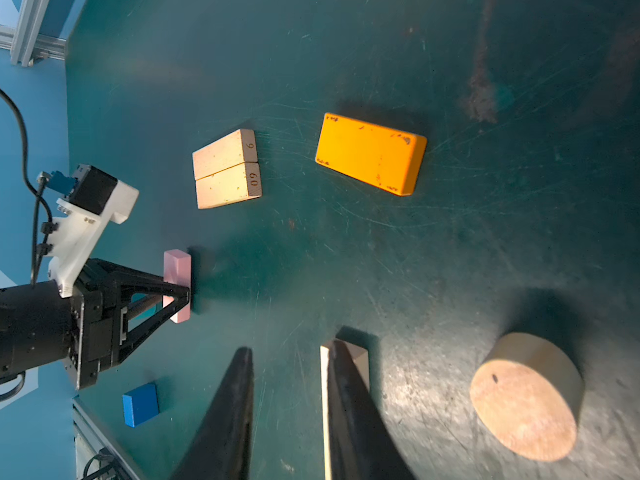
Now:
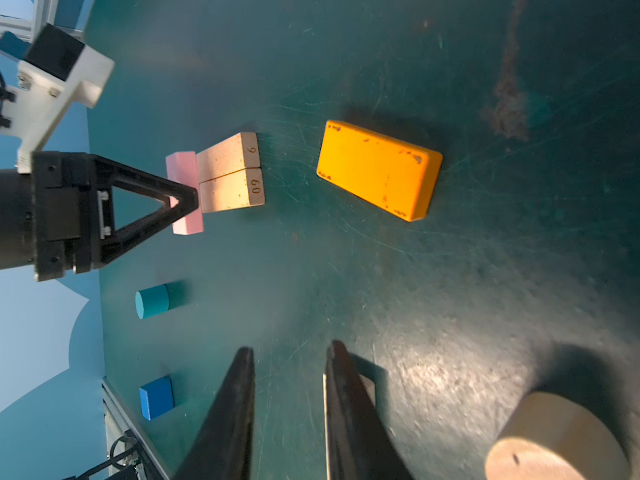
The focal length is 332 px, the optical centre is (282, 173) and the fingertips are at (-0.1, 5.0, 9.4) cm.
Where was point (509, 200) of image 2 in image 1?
[482, 172]
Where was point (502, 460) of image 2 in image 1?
[484, 381]
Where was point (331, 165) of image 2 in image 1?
[329, 152]
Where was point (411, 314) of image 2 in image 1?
[400, 282]
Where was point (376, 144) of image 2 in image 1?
[370, 131]
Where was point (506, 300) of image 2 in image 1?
[482, 258]
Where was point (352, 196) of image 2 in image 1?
[348, 179]
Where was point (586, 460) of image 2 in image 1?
[549, 371]
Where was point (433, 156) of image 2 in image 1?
[419, 138]
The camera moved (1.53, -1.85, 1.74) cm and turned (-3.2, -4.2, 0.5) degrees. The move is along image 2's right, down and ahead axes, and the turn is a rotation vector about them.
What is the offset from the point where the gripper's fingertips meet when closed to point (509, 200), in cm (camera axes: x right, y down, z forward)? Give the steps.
In image 1: (482, 172)
Lens distortion: small
With the camera's turn undone = (482, 172) rotated by (3.2, 4.2, -0.5) degrees = (517, 151)
Parallax in y = 151 − 200 = -49 px
Pixels from centre = 151 − 173 = -22 px
Depth = (focal length × move down − pixels from centre × move ahead) / parallax = (332 × (-1.85) − (-22) × 1.74) / (-49) = (-614.2 − (-38.28)) / (-49) = -575.92 / (-49) = 11.8 cm
Right of the camera = (x − centre x) × depth / focal length = (509 − 282) × 11.8 / 332 = 8.1 cm
Down from the camera = (y − centre y) × depth / focal length = (200 − 173) × 11.8 / 332 = 1.0 cm
From the fingertips = (right, down, depth) − fingertips = (8.1, 1.0, 11.8) − (-0.1, 5.0, 9.4) = (8.2, -4.0, 2.4) cm
Would closing now pinch that exact spot? no
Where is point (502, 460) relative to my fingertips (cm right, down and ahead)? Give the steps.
In image 1: (484, 381)
Lens distortion: small
With the camera's turn undone = (484, 381) rotated by (3.2, 4.2, -0.5) degrees = (513, 363)
Parallax in y = 363 − 460 = -97 px
Pixels from centre = 363 − 173 = 190 px
Depth = (focal length × move down − pixels from centre × move ahead) / parallax = (332 × (-1.85) − 190 × 1.74) / (-97) = (-614.2 − 330.6) / (-97) = -944.8 / (-97) = 9.7 cm
Right of the camera ≈ 6.5 cm
Down from the camera ≈ 7.9 cm
From the fingertips = (right, down, depth) − fingertips = (6.5, 7.9, 9.7) − (-0.1, 5.0, 9.4) = (6.6, 2.9, 0.3) cm
Would closing now pinch that exact spot? no
